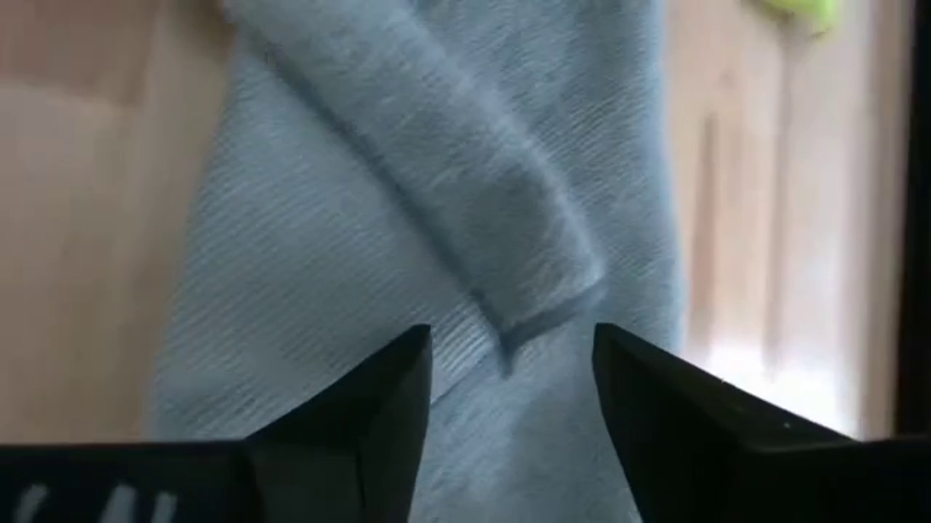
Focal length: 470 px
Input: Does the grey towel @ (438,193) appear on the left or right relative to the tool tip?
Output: left
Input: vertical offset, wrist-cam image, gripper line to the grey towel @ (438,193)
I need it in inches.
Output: 1.1 inches up
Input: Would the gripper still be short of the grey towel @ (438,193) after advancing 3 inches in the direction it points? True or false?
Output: false
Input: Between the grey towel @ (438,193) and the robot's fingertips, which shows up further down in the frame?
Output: the robot's fingertips
